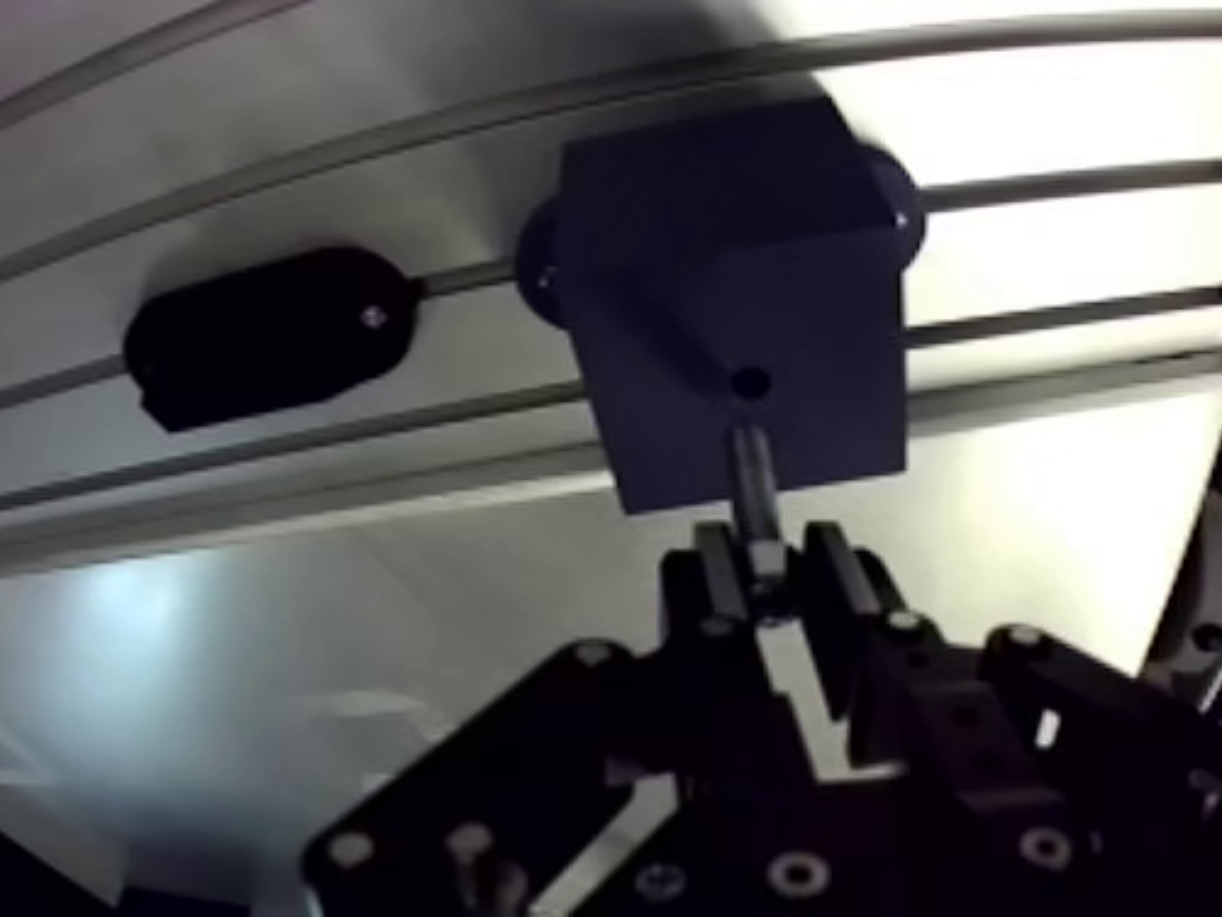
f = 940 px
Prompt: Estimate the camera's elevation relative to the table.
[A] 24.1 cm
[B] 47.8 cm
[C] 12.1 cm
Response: [A] 24.1 cm

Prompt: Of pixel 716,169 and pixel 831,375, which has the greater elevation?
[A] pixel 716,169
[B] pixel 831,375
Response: [B] pixel 831,375

